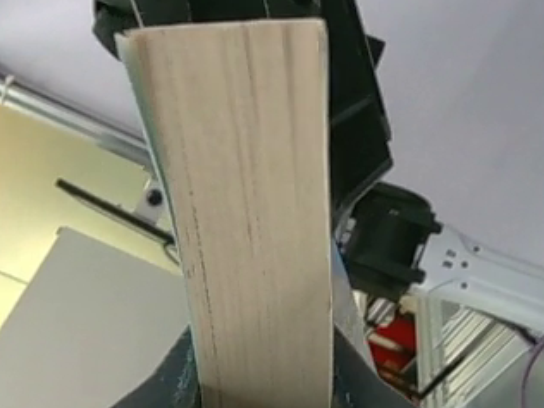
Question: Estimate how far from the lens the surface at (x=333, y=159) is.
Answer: roughly 22.2 centimeters

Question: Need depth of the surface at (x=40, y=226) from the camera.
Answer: roughly 304.4 centimeters

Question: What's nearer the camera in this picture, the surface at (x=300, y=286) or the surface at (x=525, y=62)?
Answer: the surface at (x=300, y=286)

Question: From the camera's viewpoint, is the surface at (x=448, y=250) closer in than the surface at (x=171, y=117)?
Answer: no

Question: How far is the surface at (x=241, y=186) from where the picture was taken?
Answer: roughly 9.8 centimeters

